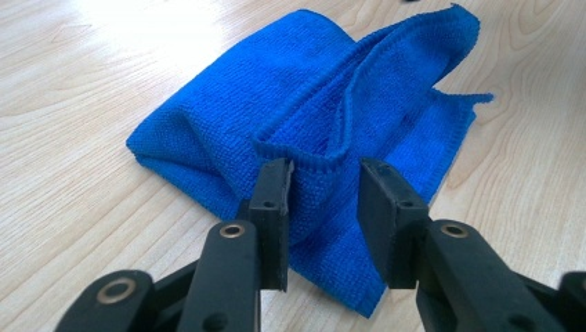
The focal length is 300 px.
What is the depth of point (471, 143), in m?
0.18
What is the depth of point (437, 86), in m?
0.21
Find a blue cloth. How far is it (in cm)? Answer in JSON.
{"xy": [311, 97], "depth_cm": 13.3}
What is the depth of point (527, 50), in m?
0.23
